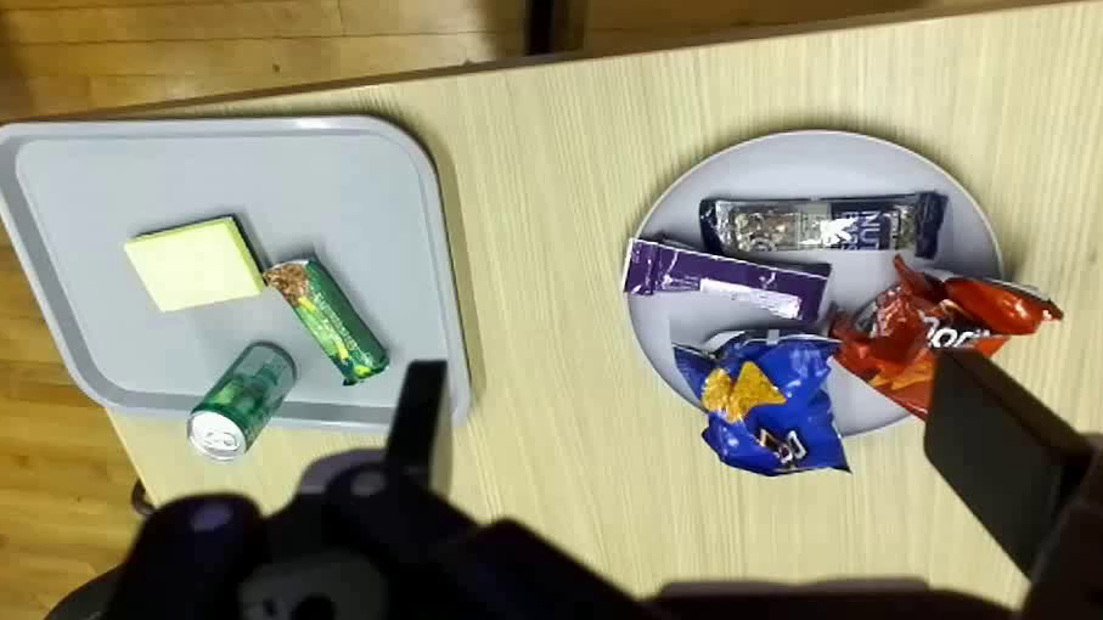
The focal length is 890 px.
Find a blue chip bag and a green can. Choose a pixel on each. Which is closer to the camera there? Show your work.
Blue chip bag: at (755, 381), depth: about 64.7 cm
Green can: at (248, 393), depth: about 76.0 cm
Depths: 64.7 < 76.0
Closer to the camera: blue chip bag
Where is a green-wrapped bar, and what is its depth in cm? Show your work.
Pixel: (302, 280)
Edge pixels: (286, 263), (372, 374)
Size in the image = sqrt((372 - 286)^2 + (374 - 263)^2) = 140 px
Physical size: about 12.1 cm
Distance = focal length * physical size / size in the image = 890 * 12.1 / 140 = 76.9 cm
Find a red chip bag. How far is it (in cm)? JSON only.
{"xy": [945, 310], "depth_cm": 56.4}
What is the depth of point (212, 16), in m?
1.456
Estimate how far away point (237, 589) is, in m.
0.100
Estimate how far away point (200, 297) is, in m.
0.778
